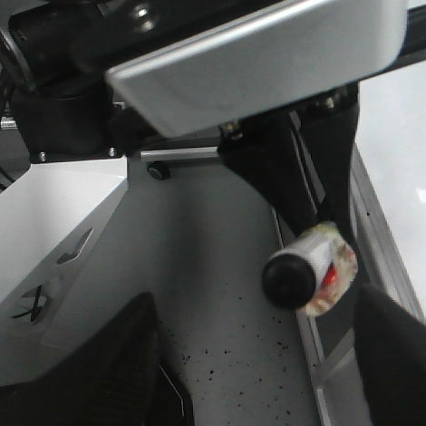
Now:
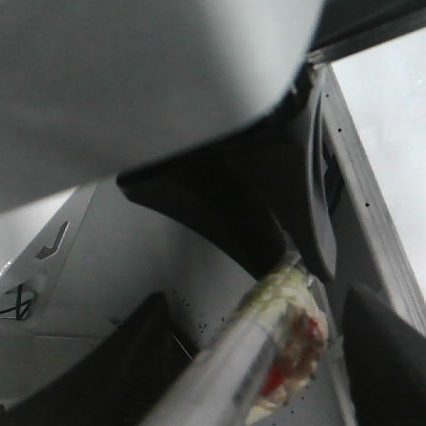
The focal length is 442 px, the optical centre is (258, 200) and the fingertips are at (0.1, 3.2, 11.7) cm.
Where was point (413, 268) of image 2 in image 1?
[405, 265]
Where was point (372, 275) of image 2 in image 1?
[372, 272]
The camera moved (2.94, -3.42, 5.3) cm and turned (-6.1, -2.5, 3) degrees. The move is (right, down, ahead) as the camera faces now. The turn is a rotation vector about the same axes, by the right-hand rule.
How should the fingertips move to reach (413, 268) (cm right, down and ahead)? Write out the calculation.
Match in image 1: (405, 265)
Lens distortion: small
Corrected for the turn = (405, 265) rotated by (6.1, 2.5, -3) degrees = (427, 210)
Shift in y = 210 - 268 = -58 px
Pixels from centre = 210 - 200 = 10 px
Depth = (focal length · move down - pixels from centre · move ahead) / shift = (442 · (-3.42) - 10 · 5.3) / (-58) = (-1511.64 - 53) / (-58) = -1564.64 / (-58) = 27.0 cm
Right of the camera = (x - centre x) · depth / focal length = (413 - 258) · 27.0 / 442 = 9.5 cm
Down from the camera = (y - centre y) · depth / focal length = (268 - 200) · 27.0 / 442 = 4.2 cm
From the fingertips = (right, down, depth) - fingertips = (9.5, 4.2, 27.0) - (0.1, 3.2, 11.7) = (9.4, 1.0, 15.3) cm
Between the fingers? no
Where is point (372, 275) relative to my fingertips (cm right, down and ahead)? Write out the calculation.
Match in image 1: (372, 272)
Lens distortion: small
Corrected for the turn = (372, 272) rotated by (6.1, 2.5, -3) degrees = (394, 218)
Shift in y = 218 - 275 = -57 px
Pixels from centre = 218 - 200 = 18 px
Depth = (focal length · move down - pixels from centre · move ahead) / shift = (442 · (-3.42) - 18 · 5.3) / (-57) = (-1511.64 - 95.4) / (-57) = -1607.04 / (-57) = 28.2 cm
Right of the camera = (x - centre x) · depth / focal length = (372 - 258) · 28.2 / 442 = 7.3 cm
Down from the camera = (y - centre y) · depth / focal length = (275 - 200) · 28.2 / 442 = 4.8 cm
From the fingertips = (right, down, depth) - fingertips = (7.3, 4.8, 28.2) - (0.1, 3.2, 11.7) = (7.2, 1.6, 16.5) cm
Between the fingers? no
